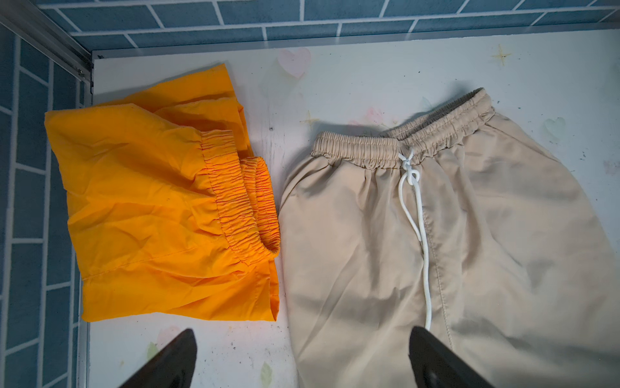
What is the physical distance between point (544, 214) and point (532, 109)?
0.530 ft

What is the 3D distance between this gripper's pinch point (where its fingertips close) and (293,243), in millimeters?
222

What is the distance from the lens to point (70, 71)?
0.347 m

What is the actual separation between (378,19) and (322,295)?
405mm

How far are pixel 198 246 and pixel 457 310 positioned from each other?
1.234 feet

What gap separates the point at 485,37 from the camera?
1.210ft

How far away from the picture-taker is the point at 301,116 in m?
0.342

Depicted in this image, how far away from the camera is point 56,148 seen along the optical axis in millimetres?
270

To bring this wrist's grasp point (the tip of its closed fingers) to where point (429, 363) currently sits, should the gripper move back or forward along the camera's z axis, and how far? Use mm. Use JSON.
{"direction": "back", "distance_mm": 17}

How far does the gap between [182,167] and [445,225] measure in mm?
380

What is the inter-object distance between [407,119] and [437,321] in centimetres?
29.1

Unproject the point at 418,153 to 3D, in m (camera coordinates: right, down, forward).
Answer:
(0.185, -0.084, 0.344)

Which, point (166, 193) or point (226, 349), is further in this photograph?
point (226, 349)

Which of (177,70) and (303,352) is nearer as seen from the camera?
(303,352)

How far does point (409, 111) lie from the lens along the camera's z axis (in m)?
0.349

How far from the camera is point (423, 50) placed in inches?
14.23

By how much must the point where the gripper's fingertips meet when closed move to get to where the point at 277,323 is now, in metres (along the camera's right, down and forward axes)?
(-0.034, 0.100, 0.218)

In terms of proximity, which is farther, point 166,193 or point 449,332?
point 449,332

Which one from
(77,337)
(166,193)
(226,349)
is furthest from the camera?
(77,337)

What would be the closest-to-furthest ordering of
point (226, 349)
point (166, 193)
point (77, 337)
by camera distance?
1. point (166, 193)
2. point (226, 349)
3. point (77, 337)

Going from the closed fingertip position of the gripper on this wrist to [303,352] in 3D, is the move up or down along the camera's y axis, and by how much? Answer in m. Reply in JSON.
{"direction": "down", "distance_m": 0.137}

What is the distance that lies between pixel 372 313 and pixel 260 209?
21.4 cm

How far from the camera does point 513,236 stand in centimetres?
33.6

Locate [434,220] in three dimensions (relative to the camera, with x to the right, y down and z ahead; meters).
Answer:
(0.203, 0.015, 0.332)

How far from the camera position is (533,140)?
0.353m

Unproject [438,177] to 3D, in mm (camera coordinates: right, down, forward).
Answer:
(212, -47, 338)

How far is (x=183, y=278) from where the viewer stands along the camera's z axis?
282mm
